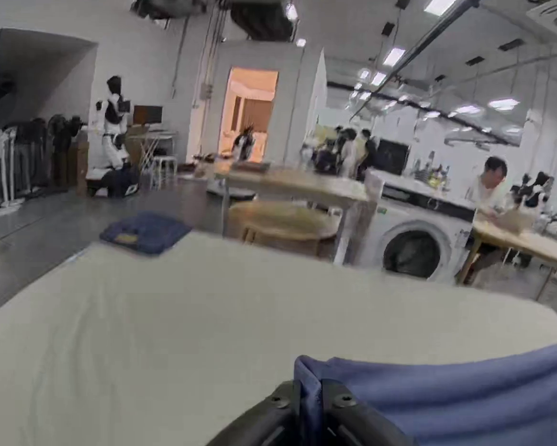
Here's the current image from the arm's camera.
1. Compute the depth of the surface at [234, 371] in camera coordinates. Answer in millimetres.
Roughly 438 millimetres from the viewpoint.
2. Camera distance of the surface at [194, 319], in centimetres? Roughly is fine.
55 centimetres, roughly.
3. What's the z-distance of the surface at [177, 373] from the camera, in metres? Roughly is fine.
It's roughly 0.41 metres from the lens.
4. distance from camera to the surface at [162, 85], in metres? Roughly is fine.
I'd say 5.12 metres.
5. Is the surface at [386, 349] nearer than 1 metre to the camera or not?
yes
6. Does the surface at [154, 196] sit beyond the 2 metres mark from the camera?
yes
